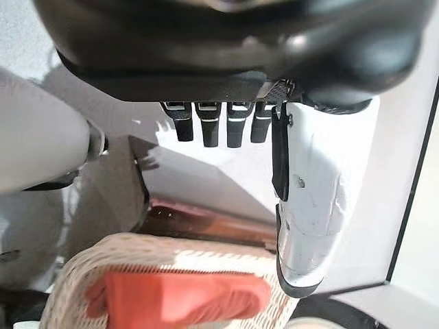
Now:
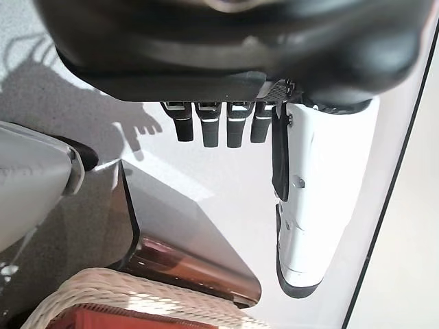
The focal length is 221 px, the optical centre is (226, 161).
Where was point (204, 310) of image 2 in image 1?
[230, 260]
